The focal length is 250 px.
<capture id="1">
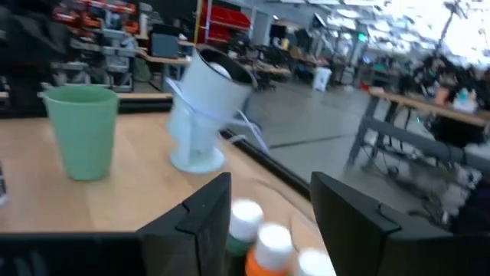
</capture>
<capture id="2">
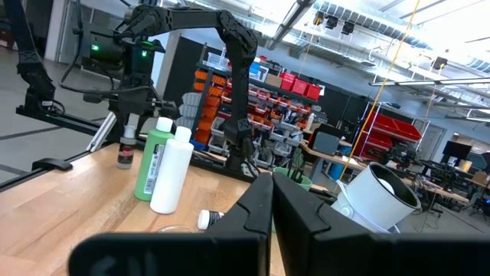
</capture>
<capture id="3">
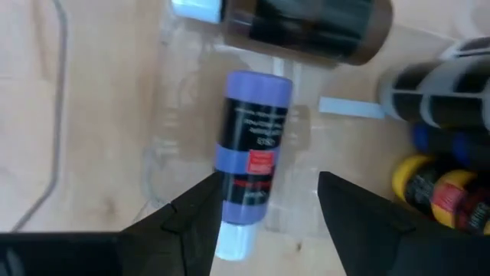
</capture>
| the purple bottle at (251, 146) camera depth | 0.12 metres |
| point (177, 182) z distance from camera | 0.15 metres |
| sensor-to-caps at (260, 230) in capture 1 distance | 0.19 metres |
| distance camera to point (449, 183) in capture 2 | 3.28 metres |
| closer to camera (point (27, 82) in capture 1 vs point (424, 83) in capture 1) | Point (27, 82) in capture 1 |
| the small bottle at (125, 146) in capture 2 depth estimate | 0.55 metres |
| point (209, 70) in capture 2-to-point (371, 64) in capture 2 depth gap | 2.01 metres |
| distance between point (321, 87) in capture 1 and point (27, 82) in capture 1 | 5.53 metres |
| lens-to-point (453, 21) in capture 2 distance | 3.31 metres |
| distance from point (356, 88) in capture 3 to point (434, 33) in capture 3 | 0.06 metres |
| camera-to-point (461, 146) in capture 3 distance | 0.12 metres |
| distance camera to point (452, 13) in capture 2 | 3.17 metres |
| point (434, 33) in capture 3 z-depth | 0.15 metres |
